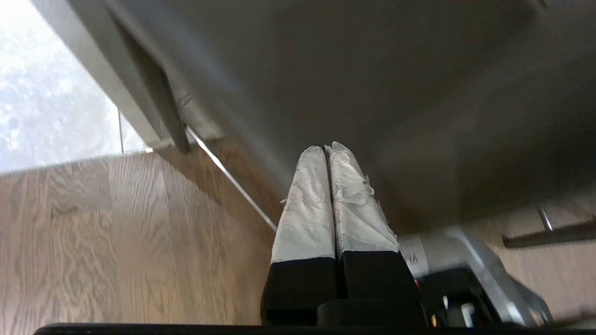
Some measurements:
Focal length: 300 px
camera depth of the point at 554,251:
90.7 cm
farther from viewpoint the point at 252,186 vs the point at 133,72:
The point at 252,186
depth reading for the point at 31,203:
71.1 cm
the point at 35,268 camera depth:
67.3 cm
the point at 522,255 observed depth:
88.9 cm
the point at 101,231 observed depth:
71.8 cm
